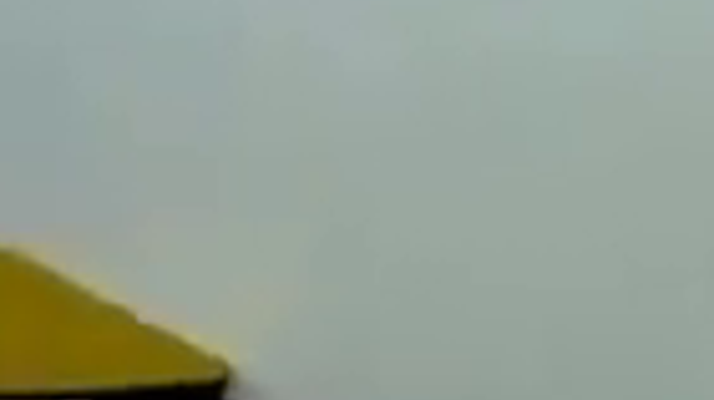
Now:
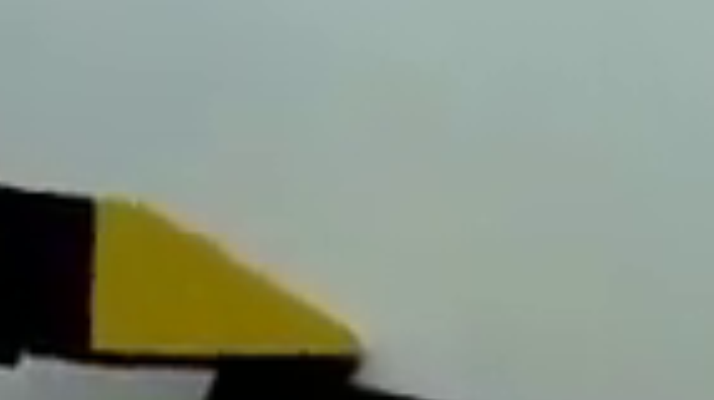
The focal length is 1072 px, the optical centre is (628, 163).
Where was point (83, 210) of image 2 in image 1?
out of view
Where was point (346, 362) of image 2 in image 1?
[217, 386]
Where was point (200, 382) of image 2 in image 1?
out of view
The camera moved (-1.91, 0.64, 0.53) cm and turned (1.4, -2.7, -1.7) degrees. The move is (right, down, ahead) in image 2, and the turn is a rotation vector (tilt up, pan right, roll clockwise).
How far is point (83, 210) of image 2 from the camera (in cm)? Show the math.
In image 1: out of view, so can't triangulate
Depth: about 13.1 cm
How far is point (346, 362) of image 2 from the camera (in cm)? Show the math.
In image 1: (217, 386)
Lens distortion: too large to triangulate
Depth: about 16.6 cm
